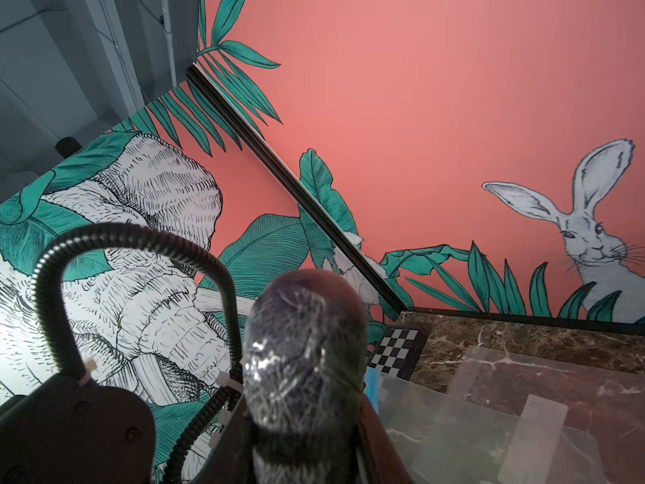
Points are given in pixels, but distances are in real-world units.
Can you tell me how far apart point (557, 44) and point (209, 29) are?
0.684m

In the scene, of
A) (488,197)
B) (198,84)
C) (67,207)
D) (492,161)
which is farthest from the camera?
(198,84)

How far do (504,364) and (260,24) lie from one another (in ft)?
2.579

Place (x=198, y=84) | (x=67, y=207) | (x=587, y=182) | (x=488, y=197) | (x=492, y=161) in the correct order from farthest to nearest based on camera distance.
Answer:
(x=198, y=84) > (x=67, y=207) > (x=488, y=197) > (x=492, y=161) > (x=587, y=182)

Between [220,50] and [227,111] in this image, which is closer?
[220,50]

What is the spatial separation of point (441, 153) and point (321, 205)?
0.415 meters

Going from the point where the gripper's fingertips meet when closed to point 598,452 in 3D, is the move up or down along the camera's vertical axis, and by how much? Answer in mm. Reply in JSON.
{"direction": "down", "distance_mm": 202}

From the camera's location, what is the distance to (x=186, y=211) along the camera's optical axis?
70.3 centimetres

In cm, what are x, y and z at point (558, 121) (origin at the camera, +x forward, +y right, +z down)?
(36.9, 29.0, -14.0)

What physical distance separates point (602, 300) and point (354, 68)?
0.547m

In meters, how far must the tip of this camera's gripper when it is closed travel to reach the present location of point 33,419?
0.109

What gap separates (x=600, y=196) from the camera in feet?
1.289

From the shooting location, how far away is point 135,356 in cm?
60.9

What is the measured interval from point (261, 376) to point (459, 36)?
452 millimetres

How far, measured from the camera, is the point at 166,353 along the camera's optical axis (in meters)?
0.638

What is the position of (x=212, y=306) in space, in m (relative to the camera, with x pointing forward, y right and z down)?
(0.698, -0.298, 0.163)

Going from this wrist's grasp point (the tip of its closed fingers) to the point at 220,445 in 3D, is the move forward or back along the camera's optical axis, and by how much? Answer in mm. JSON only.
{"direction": "back", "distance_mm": 28}

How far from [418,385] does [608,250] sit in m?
0.413

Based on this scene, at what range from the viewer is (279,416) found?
0.216 feet

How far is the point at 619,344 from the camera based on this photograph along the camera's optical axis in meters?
0.449

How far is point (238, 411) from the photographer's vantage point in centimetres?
7.7

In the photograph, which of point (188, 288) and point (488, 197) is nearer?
point (488, 197)

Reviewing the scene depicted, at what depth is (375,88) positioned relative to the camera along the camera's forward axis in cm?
48.9

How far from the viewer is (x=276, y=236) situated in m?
0.806

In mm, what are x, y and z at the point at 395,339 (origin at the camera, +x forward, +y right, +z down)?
(753, 193, 249)

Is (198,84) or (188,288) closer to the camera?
(188,288)

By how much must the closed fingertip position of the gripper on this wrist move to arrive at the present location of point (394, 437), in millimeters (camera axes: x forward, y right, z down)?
(492, 158, 339)
